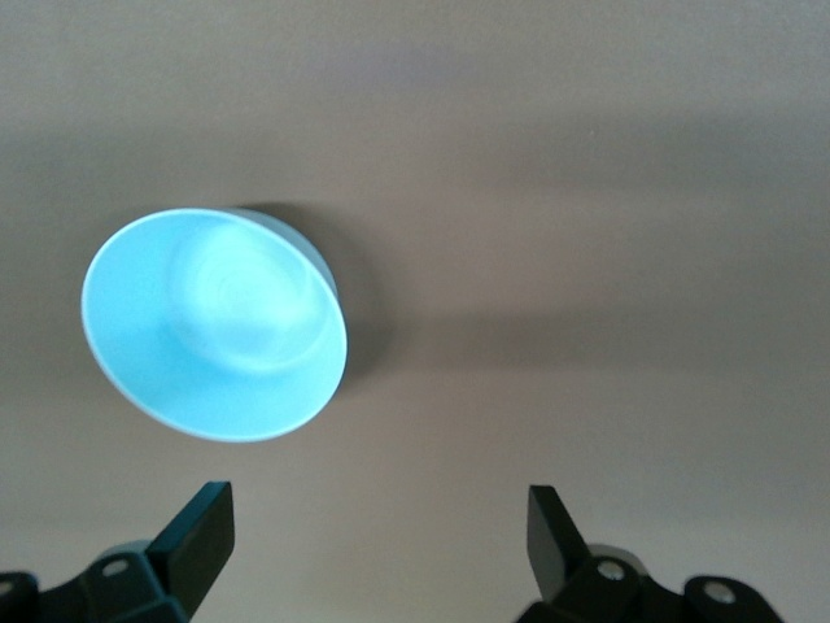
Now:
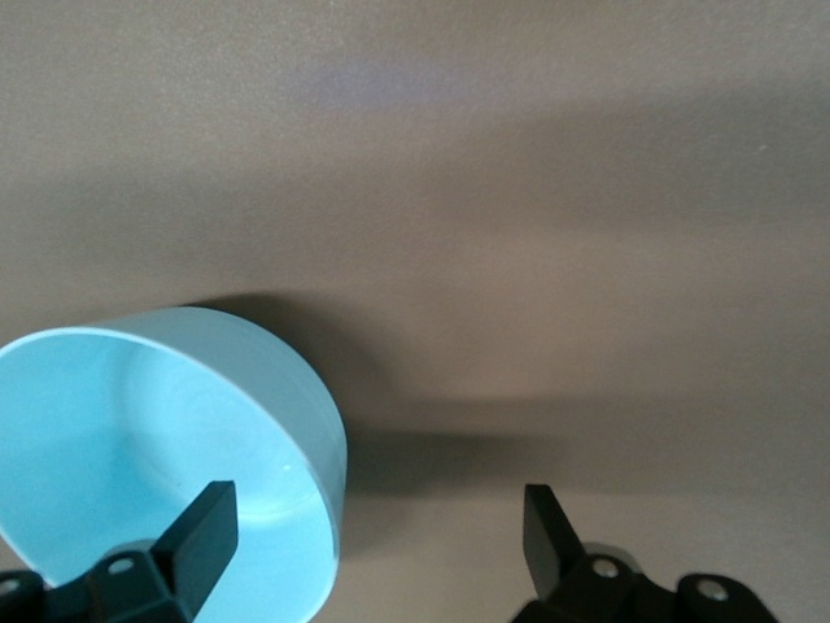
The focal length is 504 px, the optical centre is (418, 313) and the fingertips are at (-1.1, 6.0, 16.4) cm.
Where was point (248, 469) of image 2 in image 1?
[264, 332]
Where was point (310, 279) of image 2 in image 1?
[325, 196]
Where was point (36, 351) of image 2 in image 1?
[127, 240]
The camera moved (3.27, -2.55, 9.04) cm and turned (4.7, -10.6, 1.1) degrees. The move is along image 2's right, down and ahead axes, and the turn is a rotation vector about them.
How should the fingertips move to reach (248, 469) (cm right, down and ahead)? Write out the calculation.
In image 1: (264, 332)
Lens distortion: small
Without the rotation = (264, 332) rotated by (-4.7, 10.6, -1.1) degrees = (362, 374)
Disparity in x = 362 - 248 = 114 px
Pixels from centre = 362 - 418 = -56 px
Depth = (focal length * move right - pixels from centre * move ahead) / disparity = (504 * 3.27 - (-56) * 9.04) / 114 = (1648.08 - (-506.24)) / 114 = 2154.32 / 114 = 18.9 cm
Right of the camera = (x - centre x) * depth / focal length = (248 - 418) * 18.9 / 504 = -6.4 cm
Down from the camera = (y - centre y) * depth / focal length = (469 - 313) * 18.9 / 504 = 5.8 cm
Offset = (right, down, depth) - fingertips = (-6.4, 5.8, 18.9) - (-1.1, 6.0, 16.4) = (-5.3, -0.2, 2.5) cm
Is that point where the fingertips would close? no
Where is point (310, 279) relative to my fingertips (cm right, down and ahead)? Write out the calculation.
In image 1: (325, 196)
Lens distortion: small
Without the rotation = (325, 196) rotated by (-4.7, 10.6, -1.1) degrees = (418, 241)
Disparity in x = 418 - 310 = 108 px
Pixels from centre = 418 - 418 = 0 px
Depth = (focal length * move right - pixels from centre * move ahead) / disparity = (504 * 3.27 - 0 * 9.04) / 108 = (1648.08 - 0) / 108 = 1648.08 / 108 = 15.3 cm
Right of the camera = (x - centre x) * depth / focal length = (310 - 418) * 15.3 / 504 = -3.3 cm
Down from the camera = (y - centre y) * depth / focal length = (279 - 313) * 15.3 / 504 = -1.0 cm
Offset = (right, down, depth) - fingertips = (-3.3, -1.0, 15.3) - (-1.1, 6.0, 16.4) = (-2.2, -7.0, -1.1) cm
Is that point where the fingertips would close? no
